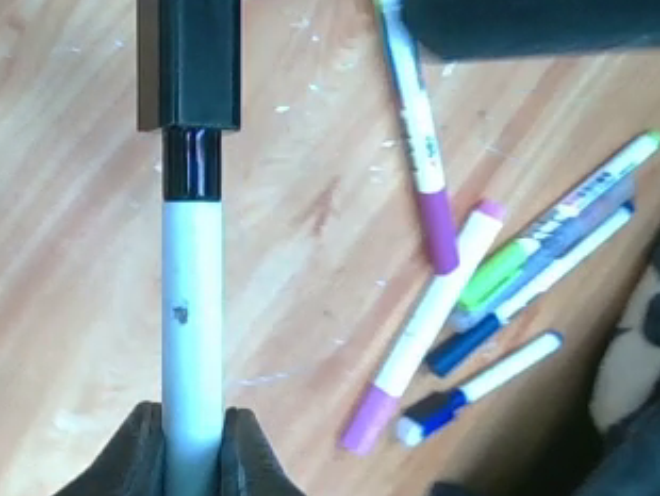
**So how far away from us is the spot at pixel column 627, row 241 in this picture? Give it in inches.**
Close to 18.4 inches.

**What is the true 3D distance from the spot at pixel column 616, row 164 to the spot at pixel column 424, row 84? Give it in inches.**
roughly 5.9 inches

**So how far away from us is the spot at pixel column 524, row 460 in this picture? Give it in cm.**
I'd estimate 48.4 centimeters.

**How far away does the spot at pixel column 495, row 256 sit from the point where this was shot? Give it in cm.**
I'd estimate 38.4 centimeters.

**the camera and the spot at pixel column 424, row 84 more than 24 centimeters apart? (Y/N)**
Y

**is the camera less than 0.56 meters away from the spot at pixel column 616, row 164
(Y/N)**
Y

